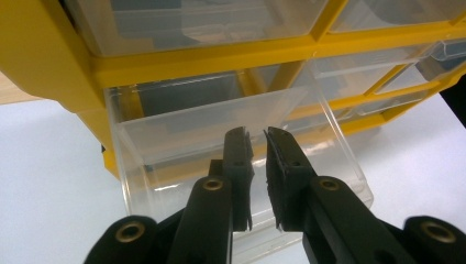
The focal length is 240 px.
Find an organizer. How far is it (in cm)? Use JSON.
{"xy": [143, 25], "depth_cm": 9.9}
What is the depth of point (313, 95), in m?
0.152
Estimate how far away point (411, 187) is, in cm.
36.3
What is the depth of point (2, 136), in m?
0.281
